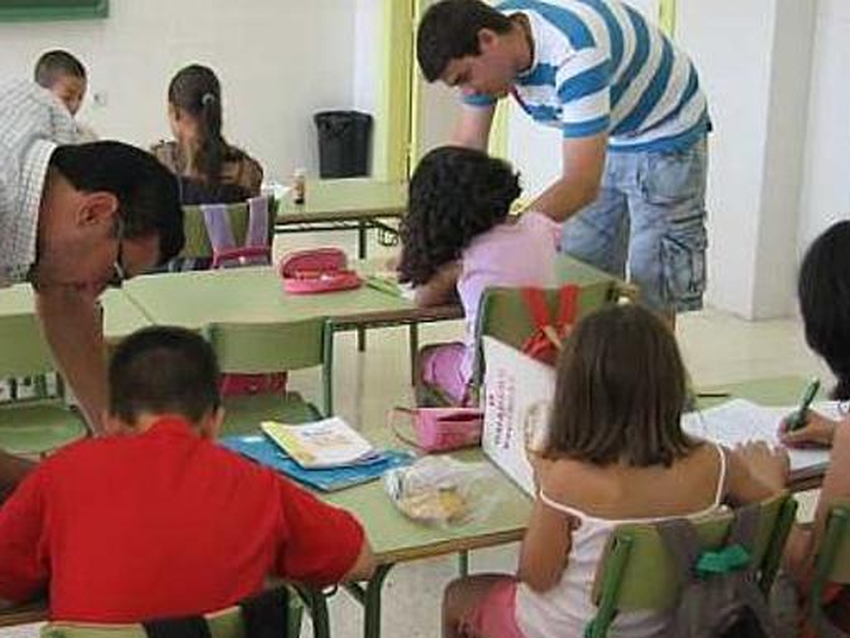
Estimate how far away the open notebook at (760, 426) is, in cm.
303.5
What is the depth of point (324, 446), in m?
2.891
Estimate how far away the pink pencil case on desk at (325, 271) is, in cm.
423.6
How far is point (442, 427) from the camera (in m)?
2.957
